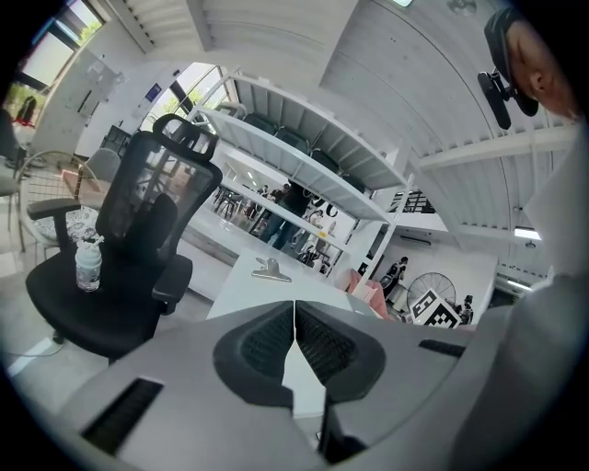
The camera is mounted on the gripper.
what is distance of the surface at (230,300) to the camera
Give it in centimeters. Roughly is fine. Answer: Around 26 centimeters
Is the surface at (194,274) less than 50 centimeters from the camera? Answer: No
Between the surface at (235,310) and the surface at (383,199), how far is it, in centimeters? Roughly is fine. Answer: Around 199 centimeters
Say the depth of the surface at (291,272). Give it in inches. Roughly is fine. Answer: Around 25 inches
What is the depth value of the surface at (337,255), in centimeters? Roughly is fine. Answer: Around 181 centimeters
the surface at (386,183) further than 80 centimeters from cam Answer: Yes
